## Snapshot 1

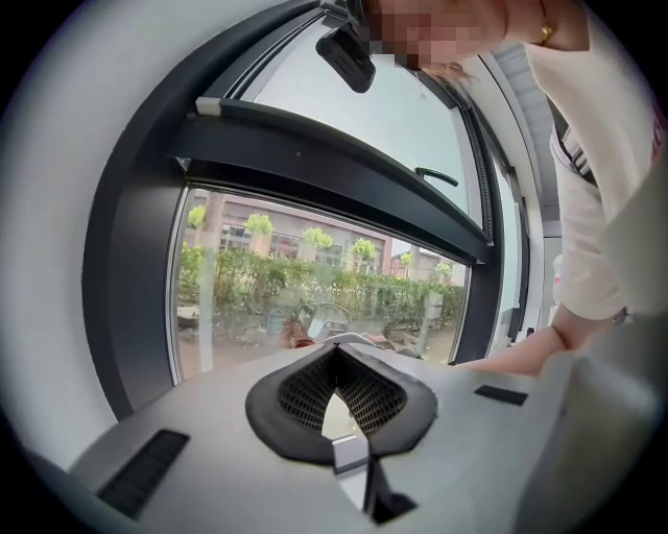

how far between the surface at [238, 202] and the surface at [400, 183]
About 10.8 in
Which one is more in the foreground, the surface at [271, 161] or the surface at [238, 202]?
The surface at [271, 161]
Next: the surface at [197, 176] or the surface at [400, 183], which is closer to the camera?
The surface at [197, 176]
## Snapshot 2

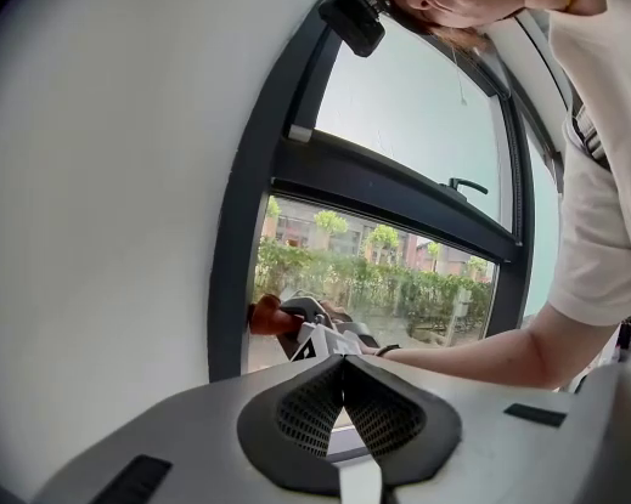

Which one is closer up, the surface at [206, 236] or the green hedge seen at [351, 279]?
The surface at [206, 236]
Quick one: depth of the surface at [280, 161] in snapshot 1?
About 6.4 in
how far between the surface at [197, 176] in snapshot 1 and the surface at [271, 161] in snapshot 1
About 4.9 in
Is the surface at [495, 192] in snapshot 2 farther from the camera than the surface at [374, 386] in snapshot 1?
Yes
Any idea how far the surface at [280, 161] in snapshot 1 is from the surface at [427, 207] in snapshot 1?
About 10.7 in
